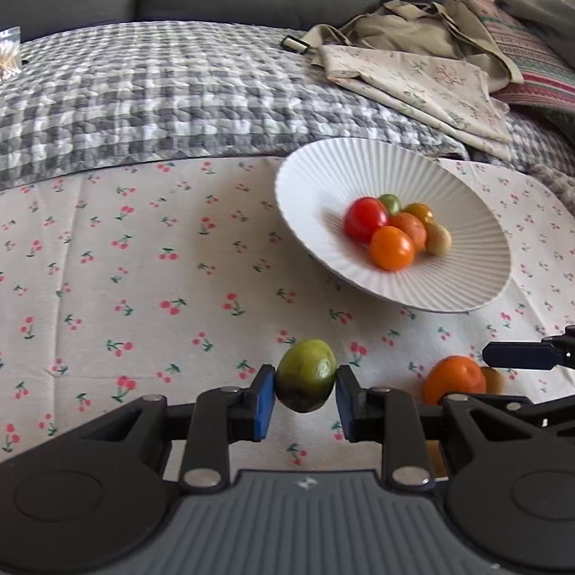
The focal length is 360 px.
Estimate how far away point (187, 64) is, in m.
0.349
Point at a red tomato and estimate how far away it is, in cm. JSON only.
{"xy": [367, 213], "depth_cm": 27.5}
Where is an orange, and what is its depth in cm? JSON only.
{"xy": [454, 374], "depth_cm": 20.2}
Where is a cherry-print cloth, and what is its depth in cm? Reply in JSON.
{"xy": [84, 293], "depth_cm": 22.2}
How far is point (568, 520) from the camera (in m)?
0.038
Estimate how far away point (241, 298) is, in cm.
24.6
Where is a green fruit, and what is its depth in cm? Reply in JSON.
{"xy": [304, 381], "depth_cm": 13.9}
